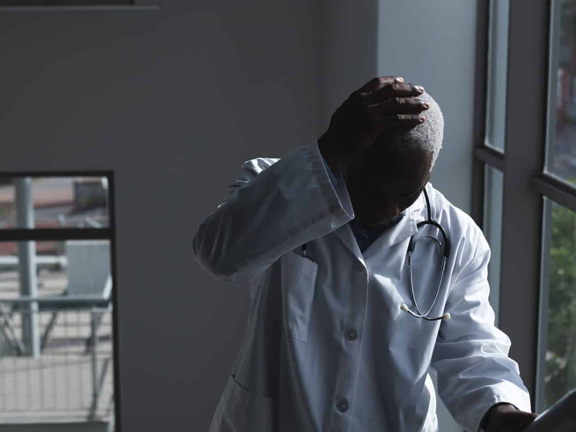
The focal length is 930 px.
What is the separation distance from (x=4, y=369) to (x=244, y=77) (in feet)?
7.23

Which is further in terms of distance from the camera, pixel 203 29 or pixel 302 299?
pixel 203 29

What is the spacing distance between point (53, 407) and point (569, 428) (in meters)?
4.66

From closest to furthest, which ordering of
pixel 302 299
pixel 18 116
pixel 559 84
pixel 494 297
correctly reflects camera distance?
pixel 302 299 < pixel 559 84 < pixel 494 297 < pixel 18 116

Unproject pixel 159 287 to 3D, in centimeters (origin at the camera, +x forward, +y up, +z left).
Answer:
(475, -37, 66)

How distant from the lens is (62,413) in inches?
207

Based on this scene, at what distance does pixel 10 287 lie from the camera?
5161 mm

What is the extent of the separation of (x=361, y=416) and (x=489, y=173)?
1816 millimetres

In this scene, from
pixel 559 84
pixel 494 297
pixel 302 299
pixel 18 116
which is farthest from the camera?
pixel 18 116

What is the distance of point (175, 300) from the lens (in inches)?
188

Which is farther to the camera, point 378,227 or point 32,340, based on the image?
point 32,340

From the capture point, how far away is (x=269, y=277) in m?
1.57

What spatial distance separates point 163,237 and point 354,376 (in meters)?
3.32

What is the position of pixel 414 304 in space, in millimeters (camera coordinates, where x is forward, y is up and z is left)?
(1539, -147, -209)

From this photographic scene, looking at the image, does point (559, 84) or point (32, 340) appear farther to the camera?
point (32, 340)

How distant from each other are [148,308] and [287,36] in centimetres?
155

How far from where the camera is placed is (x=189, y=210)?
4721mm

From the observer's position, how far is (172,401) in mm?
4849

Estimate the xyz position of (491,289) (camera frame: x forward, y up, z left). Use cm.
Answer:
(308, -24, -67)

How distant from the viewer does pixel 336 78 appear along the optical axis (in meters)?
4.12

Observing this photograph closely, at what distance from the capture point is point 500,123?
10.0 ft

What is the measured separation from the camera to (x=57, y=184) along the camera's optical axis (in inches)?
194

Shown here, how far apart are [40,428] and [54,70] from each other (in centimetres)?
203
